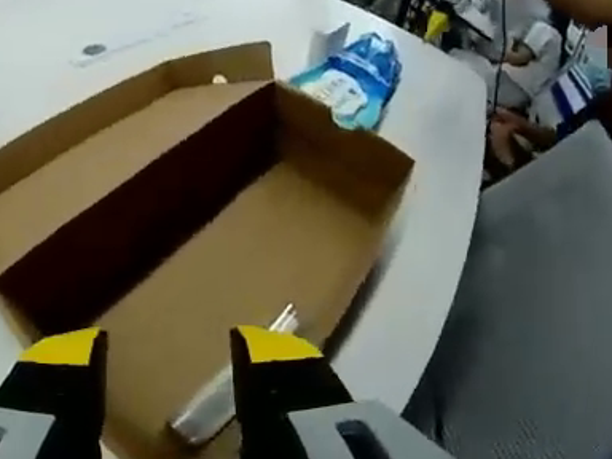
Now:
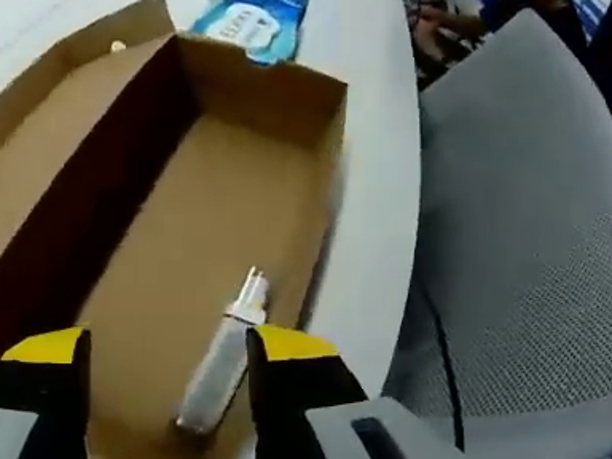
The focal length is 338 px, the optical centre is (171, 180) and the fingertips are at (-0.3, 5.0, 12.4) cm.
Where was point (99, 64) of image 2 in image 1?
[199, 90]
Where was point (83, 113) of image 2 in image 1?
[174, 128]
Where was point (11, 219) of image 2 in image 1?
[81, 200]
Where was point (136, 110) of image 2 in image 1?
[224, 138]
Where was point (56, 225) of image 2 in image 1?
[124, 215]
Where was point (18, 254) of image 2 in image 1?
[76, 231]
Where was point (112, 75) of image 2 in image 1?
[208, 103]
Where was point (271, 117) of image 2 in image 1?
[341, 177]
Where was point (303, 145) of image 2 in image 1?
[362, 210]
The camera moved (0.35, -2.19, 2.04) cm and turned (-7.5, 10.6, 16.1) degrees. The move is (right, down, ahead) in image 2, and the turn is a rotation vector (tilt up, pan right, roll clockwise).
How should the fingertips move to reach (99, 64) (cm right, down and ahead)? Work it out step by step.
In image 1: (199, 90)
Lens distortion: too large to triangulate
Depth by eye ≈ 31.4 cm
Right of the camera ≈ -7.1 cm
Down from the camera ≈ -11.5 cm
From the fingertips = (right, down, depth) - fingertips = (-7.1, -11.5, 31.4) - (-0.3, 5.0, 12.4) = (-6.8, -16.5, 19.0) cm
Between the fingers? no
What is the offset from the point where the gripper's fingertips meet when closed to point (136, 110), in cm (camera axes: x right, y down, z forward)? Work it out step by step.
In image 1: (224, 138)
Lens distortion: small
Without the rotation = (224, 138) rotated by (7.5, -10.6, -16.1) degrees = (142, 88)
Disparity in y = 88 - 110 = -22 px
Pixels from centre = 88 - 180 = -92 px
Depth = (focal length · move down - pixels from centre · move ahead) / disparity = (338 · (-2.19) - (-92) · 2.04) / (-22) = (-740.22 - (-187.68)) / (-22) = -552.54 / (-22) = 25.1 cm
Right of the camera = (x - centre x) · depth / focal length = (136 - 171) · 25.1 / 338 = -2.6 cm
Down from the camera = (y - centre y) · depth / focal length = (110 - 180) · 25.1 / 338 = -5.2 cm
From the fingertips = (right, down, depth) - fingertips = (-2.6, -5.2, 25.1) - (-0.3, 5.0, 12.4) = (-2.3, -10.2, 12.7) cm
Between the fingers? no
